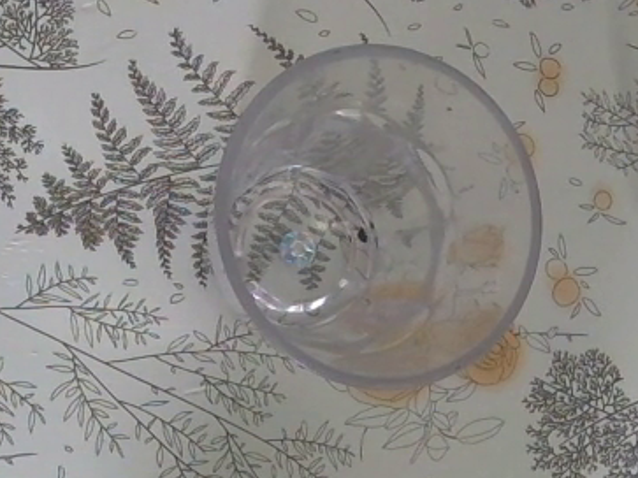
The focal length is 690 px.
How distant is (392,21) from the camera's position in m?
0.274

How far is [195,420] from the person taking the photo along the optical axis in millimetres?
234

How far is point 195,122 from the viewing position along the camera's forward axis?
0.808 ft

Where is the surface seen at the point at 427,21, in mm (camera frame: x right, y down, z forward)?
(43, -86, 279)

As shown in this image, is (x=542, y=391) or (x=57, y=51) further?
(x=542, y=391)

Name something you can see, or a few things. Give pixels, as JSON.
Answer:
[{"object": "clear tumbler", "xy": [377, 210]}]

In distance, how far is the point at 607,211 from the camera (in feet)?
0.962

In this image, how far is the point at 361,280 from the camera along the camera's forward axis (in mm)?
256

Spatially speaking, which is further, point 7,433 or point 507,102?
point 507,102

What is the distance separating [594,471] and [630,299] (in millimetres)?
72

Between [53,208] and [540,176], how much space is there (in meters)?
0.189

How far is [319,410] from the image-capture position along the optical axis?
0.812 feet

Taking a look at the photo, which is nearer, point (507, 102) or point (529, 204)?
point (529, 204)

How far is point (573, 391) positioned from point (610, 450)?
3.0cm

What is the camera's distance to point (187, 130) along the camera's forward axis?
24.5 centimetres

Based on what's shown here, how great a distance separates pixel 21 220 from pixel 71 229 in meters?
0.016

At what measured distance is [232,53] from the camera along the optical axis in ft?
0.831

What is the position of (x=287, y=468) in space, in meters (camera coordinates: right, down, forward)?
(-0.011, 0.082, 0.242)
